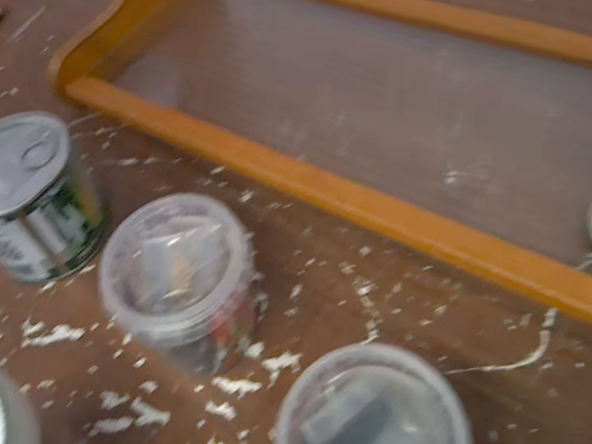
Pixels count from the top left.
lens-to-point at (225, 156) distance (centimeters): 34.7
measured depth of the point at (569, 48) (centimeters): 38.1
viewer distance to the point at (71, 73) (centimeters): 41.0
est. distance the point at (71, 73) to the point at (225, 156) (centimeters): 15.3
the point at (569, 48) to the point at (371, 430) straight line (centimeters): 29.8
sensor-to-point at (446, 131) distance (centimeters): 36.0
